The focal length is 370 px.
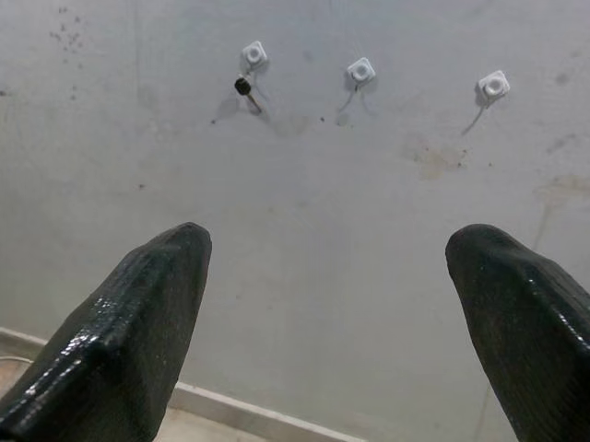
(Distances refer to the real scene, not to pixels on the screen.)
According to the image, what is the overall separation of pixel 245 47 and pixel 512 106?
509 mm

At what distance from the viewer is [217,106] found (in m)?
0.79

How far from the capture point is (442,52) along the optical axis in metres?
0.66

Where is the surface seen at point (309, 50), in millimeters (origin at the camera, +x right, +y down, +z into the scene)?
(28, -319, 708)

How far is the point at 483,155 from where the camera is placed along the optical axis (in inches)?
27.45

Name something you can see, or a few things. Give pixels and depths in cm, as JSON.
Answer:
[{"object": "dark key", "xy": [244, 87], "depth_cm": 75.0}, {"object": "grey wall", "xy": [304, 230], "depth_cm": 82.8}]

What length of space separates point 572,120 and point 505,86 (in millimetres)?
129

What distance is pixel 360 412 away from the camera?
923 mm

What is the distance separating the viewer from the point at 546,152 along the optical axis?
26.42 inches

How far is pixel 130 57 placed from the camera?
2.672ft

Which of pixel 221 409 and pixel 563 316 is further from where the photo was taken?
pixel 221 409

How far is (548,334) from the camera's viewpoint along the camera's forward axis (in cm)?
6.4

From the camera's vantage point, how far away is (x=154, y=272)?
0.07 m

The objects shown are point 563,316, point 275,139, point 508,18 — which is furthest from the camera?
point 275,139

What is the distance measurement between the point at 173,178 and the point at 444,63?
0.62 meters

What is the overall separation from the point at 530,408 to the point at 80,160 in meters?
1.03

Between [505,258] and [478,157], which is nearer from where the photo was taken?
[505,258]

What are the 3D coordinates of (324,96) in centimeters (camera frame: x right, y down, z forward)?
(5.9, -23.7, 72.9)
